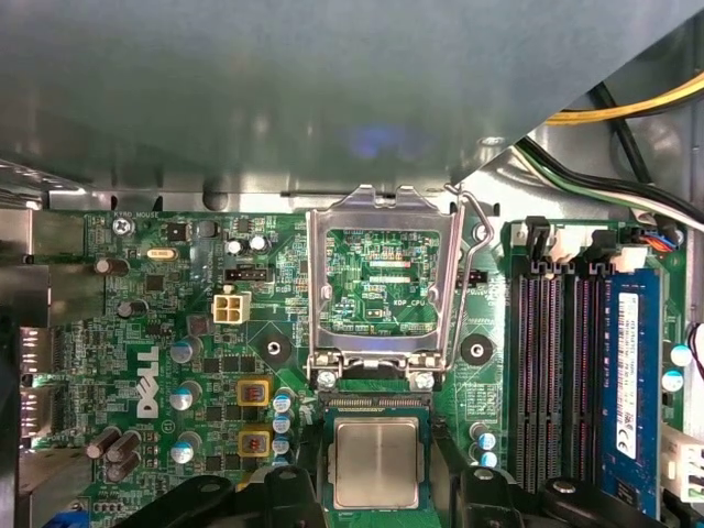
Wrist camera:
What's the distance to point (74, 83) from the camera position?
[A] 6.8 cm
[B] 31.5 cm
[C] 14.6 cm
A
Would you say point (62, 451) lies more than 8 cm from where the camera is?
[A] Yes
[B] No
A
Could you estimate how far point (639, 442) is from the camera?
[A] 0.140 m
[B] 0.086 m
A
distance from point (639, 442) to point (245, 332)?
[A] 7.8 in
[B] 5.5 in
B
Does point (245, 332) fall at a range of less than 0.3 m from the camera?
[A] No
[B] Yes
B
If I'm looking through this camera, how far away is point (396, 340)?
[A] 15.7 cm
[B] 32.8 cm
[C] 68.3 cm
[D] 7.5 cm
A
